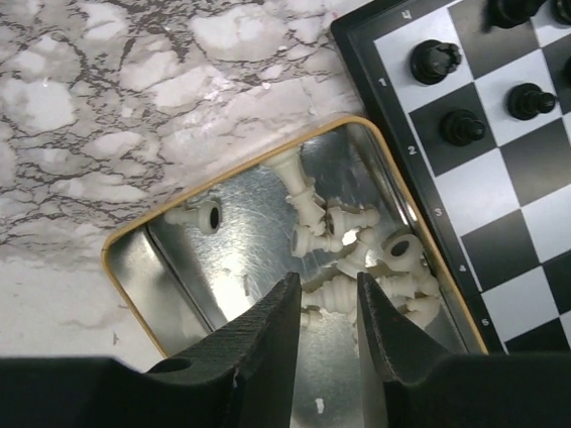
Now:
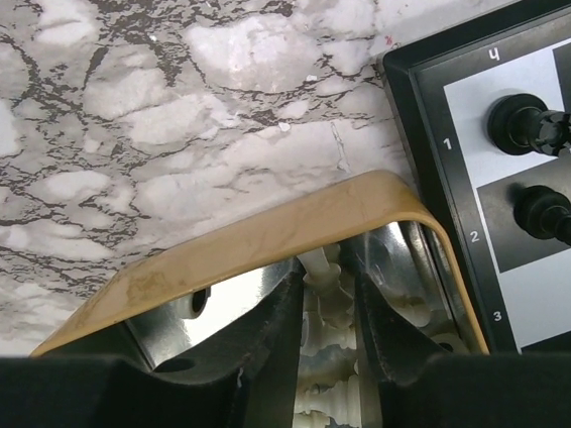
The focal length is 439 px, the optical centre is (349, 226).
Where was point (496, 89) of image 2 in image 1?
[411, 39]
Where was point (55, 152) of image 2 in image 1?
[101, 119]
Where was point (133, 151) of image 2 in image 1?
[158, 114]
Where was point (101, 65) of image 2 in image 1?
[131, 51]
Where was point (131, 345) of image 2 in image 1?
[165, 266]
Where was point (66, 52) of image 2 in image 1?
[106, 45]
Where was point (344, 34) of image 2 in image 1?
[302, 14]
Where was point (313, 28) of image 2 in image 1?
[280, 12]
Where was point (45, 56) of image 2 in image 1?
[91, 48]
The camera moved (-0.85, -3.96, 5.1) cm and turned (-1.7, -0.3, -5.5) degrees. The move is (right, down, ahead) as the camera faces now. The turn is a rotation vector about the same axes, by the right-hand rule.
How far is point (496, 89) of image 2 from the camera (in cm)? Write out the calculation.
Same point in image 1: (411, 39)
Lens distortion: small
Corrected for the turn = (411, 39) rotated by (1.7, 0.3, 5.5) degrees = (433, 30)
Disparity in x = 433 − 496 = -63 px
Pixels from centre = 433 − 349 = 84 px
Depth = (focal length × move right − pixels from centre × move ahead) ÷ disparity = (439 × (-0.85) − 84 × 5.1) ÷ (-63) = (-373.15 − 428.4) ÷ (-63) = -801.55 ÷ (-63) = 12.7 cm
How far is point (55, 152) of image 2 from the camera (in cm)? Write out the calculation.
Same point in image 1: (101, 119)
Lens distortion: small
Corrected for the turn = (101, 119) rotated by (1.7, 0.3, 5.5) degrees = (114, 82)
Disparity in y = 82 − 152 = -70 px
Pixels from centre = 82 − 226 = -144 px
Depth = (focal length × move down − pixels from centre × move ahead) ÷ disparity = (439 × (-3.96) − (-144) × 5.1) ÷ (-70) = (-1738.44 − (-734.4)) ÷ (-70) = -1004.04 ÷ (-70) = 14.3 cm
